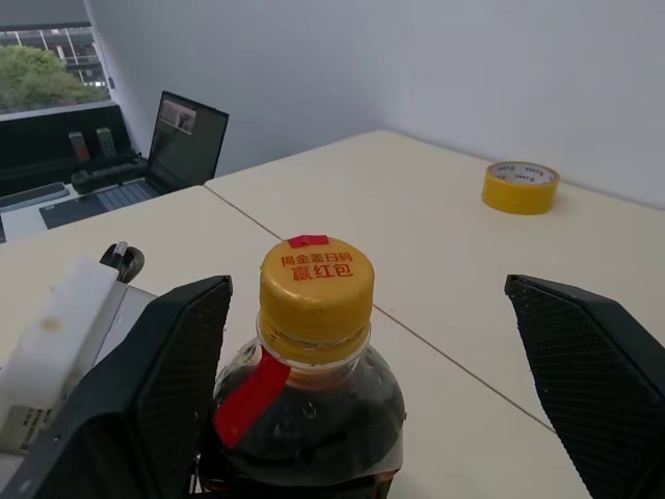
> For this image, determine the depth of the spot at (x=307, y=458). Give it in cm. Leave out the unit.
9.3
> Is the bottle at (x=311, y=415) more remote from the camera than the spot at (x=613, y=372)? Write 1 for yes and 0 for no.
1
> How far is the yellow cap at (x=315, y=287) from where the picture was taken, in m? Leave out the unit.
0.082
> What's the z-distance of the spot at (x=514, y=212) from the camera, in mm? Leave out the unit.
494
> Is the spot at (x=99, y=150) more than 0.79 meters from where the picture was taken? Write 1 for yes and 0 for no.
1
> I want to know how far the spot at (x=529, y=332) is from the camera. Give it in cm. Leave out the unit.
9.4
